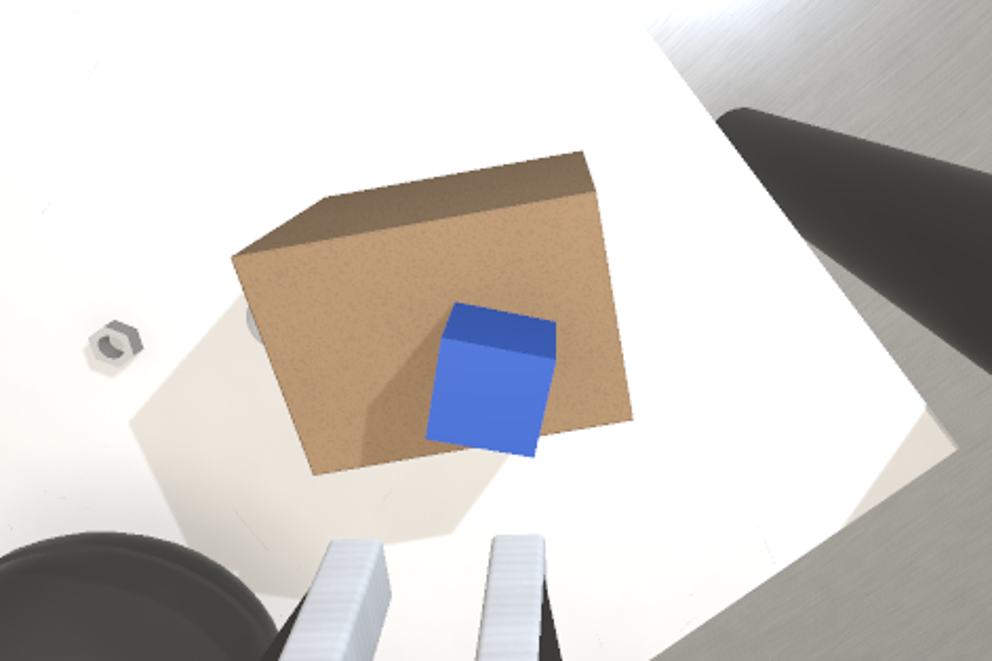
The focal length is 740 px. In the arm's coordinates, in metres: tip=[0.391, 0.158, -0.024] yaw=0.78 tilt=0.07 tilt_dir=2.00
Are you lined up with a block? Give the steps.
Block: pixel (491, 379)
Spot straight below the gripper: (476, 400)
Error right in the image ≈ 0.004 m
Error up in the image ≈ 0.006 m
Image right, in the arm's axes = (cos(yaw), sin(yaw)) = (cos(0.78), sin(0.78)) = (0.711, 0.703)
Image up, in the arm's axes = (-sin(yaw), cos(yaw)) = (-0.703, 0.711)
Move = error right × image right + error up × image up = 0.004 × (0.711, 0.703) + 0.006 × (-0.703, 0.711) = (-0.001, 0.007) m
New position = tip + move = (0.391, 0.158) + (-0.001, 0.007) = (0.390, 0.165) m
Length of the move = √((-0.001)² + 0.007²) = 0.007 m
Lined up (within 0.02 m)? 0.007 < 0.02, so yes
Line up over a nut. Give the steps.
Nut: pixel (108, 350)
Spot straight below the gripper: (476, 400)
Error right in the image ≈ -0.168 m
Error up in the image ≈ -0.028 m, ignoring height (the point only appears above the landing spot because of the viewpoint)
Image right, in the arm's axes = (cos(yaw), sin(yaw)) = (cos(0.78), sin(0.78)) = (0.711, 0.703)
Image up, in the arm's axes = (-sin(yaw), cos(yaw)) = (-0.703, 0.711)
Move = error right × image right + error up × image up = -0.168 × (0.711, 0.703) + (-0.028) × (-0.703, 0.711) = (-0.100, -0.138) m
New position = tip + move = (0.391, 0.158) + (-0.100, -0.138) = (0.291, 0.020) m
Length of the move = √((-0.100)² + (-0.138)²) = 0.170 m
Lined up before moving (within 0.02 m)? 0.170 ≥ 0.02, so no
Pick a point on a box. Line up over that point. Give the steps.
Box: pixel (399, 285)
Spot straight below the gripper: (476, 400)
Error right in the image ≈ -0.023 m
Error up in the image ≈ 0.023 m
Image right, in the arm's axes = (cos(yaw), sin(yaw)) = (cos(0.78), sin(0.78)) = (0.711, 0.703)
Image up, in the arm's axes = (-sin(yaw), cos(yaw)) = (-0.703, 0.711)
Move = error right × image right + error up × image up = -0.023 × (0.711, 0.703) + 0.023 × (-0.703, 0.711) = (-0.033, 0.000) m
New position = tip + move = (0.391, 0.158) + (-0.033, 0.000) = (0.358, 0.158) m
Length of the move = √((-0.033)² + 0.000²) = 0.033 m
Lined up before moving (within 0.02 m)? 0.033 ≥ 0.02, so no
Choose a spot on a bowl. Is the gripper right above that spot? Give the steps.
Bowl: pixel (102, 653)
Spot straight below the gripper: (476, 400)
Error right in the image ≈ -0.217 m
Error up in the image ≈ -0.193 m
Image right, in the arm's axes = (cos(yaw), sin(yaw)) = (cos(0.78), sin(0.78)) = (0.711, 0.703)
Image up, in the arm's axes = (-sin(yaw), cos(yaw)) = (-0.703, 0.711)
Move = error right × image right + error up × image up = -0.217 × (0.711, 0.703) + (-0.193) × (-0.703, 0.711) = (-0.019, -0.290) m
New position = tip + move = (0.391, 0.158) + (-0.019, -0.290) = (0.372, -0.132) m
Length of the move = √((-0.019)² + (-0.290)²) = 0.291 m
Lined up (within 0.02 m)? 0.291 ≥ 0.02, so no
